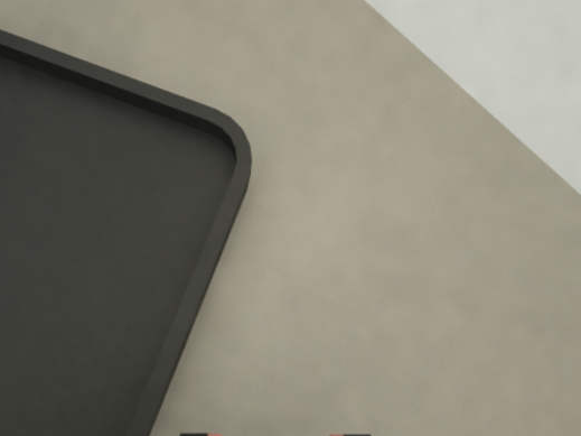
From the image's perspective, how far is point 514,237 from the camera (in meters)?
0.19

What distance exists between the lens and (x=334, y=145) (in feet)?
0.63

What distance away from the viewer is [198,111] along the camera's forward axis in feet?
0.58

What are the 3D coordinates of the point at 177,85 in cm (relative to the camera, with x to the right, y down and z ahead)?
(-4.1, -4.8, 19.2)

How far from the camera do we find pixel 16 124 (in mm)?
178

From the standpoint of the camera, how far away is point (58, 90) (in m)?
0.18

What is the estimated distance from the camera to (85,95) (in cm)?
18.4

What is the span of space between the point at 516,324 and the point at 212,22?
0.15 m

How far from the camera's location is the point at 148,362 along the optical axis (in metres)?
0.16

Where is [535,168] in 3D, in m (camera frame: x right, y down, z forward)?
(0.090, -0.018, 0.200)

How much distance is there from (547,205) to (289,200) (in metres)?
0.09

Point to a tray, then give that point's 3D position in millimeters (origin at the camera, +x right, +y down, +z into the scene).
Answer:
[57, 256], at (-74, 12, 168)

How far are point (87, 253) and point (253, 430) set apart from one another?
7.6cm

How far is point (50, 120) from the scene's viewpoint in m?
0.18
